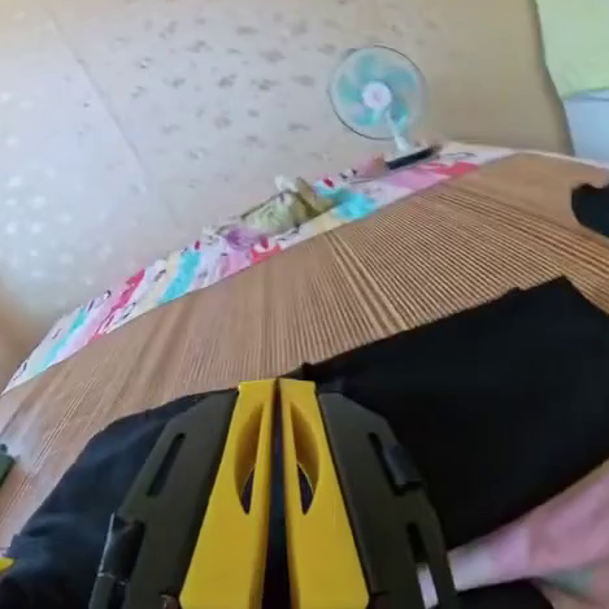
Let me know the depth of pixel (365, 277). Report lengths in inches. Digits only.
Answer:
24.0
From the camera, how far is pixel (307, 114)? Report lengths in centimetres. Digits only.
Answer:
147.1
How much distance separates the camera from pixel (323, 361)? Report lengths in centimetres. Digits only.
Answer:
40.0
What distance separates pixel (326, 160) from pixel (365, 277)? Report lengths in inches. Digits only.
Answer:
43.5
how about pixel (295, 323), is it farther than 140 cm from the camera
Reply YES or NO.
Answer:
NO
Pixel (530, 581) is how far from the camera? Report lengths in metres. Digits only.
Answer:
0.162
